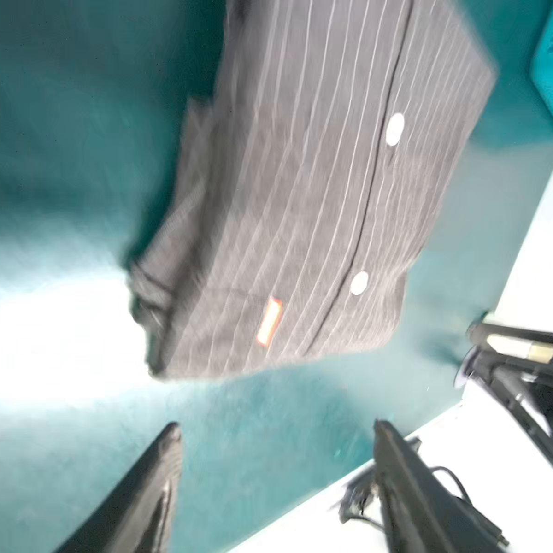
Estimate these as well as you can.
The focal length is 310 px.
forward gap from the jaw tips along the gripper's pointing direction to the fabric at (304, 204): 9.3 cm
required lateral move for the fabric at (304, 204): Right
the fabric at (304, 204) vert. offset from the gripper's centerline, wrist cam: 4.5 cm up
end effector approach offset of the orange tag: 7.9 cm
